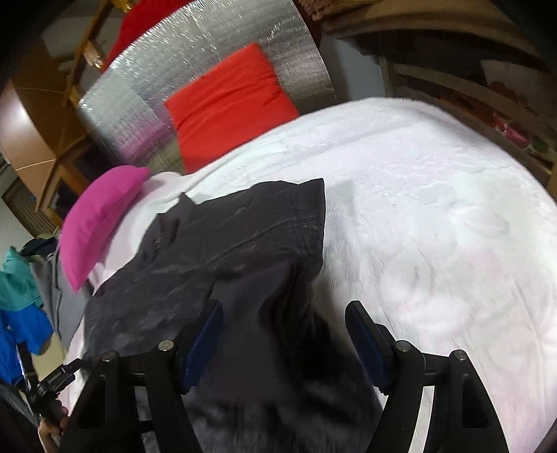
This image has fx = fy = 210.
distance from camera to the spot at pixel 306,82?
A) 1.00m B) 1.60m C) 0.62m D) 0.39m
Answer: C
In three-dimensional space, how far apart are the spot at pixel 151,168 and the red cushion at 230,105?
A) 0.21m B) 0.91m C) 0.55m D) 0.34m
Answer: C
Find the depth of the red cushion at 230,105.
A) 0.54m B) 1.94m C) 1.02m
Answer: A
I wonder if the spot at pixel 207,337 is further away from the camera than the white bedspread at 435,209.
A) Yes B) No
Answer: B
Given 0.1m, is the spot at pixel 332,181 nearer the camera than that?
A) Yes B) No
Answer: B
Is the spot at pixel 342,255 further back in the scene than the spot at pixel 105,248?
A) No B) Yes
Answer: A
